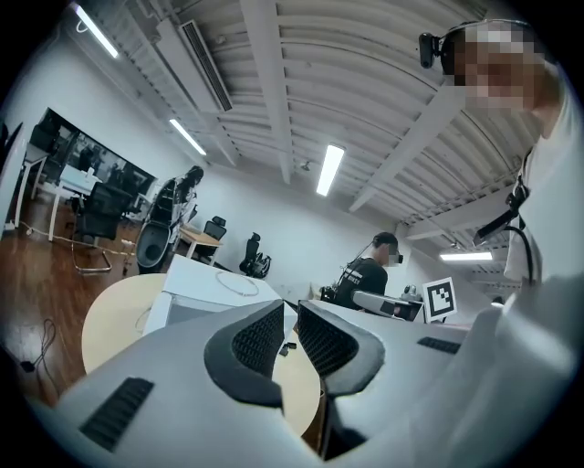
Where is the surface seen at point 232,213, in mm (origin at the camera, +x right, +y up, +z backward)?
(-1523, 523, -3290)

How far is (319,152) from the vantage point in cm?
221.3

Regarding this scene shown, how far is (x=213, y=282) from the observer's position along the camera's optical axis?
411 millimetres

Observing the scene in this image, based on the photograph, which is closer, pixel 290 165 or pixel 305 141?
pixel 305 141

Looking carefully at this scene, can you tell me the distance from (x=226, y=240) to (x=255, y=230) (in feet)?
2.63

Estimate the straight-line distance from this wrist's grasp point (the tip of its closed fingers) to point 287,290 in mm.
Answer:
3122

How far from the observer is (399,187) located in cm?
208.1

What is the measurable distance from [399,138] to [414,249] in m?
3.13

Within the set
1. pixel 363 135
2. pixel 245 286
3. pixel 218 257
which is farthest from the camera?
pixel 218 257

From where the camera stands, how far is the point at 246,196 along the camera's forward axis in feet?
10.91

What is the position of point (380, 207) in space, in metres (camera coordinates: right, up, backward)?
(2.112, 0.634, -2.978)

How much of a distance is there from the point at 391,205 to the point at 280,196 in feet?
8.49

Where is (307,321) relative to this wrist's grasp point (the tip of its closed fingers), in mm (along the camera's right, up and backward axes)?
(3, -12, 17)

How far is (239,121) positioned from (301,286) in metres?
3.69

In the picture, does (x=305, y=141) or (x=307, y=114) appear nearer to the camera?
(x=307, y=114)

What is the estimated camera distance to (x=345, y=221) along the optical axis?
122.09 inches

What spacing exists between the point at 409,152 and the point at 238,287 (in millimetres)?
1948

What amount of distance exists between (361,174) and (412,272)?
3012 millimetres

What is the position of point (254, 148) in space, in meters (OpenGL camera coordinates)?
(-0.900, 2.003, -2.857)

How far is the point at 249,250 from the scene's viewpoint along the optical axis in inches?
108.65

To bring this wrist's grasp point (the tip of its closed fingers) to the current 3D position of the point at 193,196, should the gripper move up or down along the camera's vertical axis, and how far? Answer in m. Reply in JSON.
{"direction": "up", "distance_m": 0.464}

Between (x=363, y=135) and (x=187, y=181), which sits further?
(x=363, y=135)

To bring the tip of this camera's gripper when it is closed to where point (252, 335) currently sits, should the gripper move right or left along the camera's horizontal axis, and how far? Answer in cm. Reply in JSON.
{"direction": "left", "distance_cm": 3.1}

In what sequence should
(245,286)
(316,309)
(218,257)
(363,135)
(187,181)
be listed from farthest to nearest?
(218,257) > (363,135) > (187,181) > (245,286) > (316,309)

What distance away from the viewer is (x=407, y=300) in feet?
0.63

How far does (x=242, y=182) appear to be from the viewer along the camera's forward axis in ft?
11.10

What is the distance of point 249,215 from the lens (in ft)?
10.68
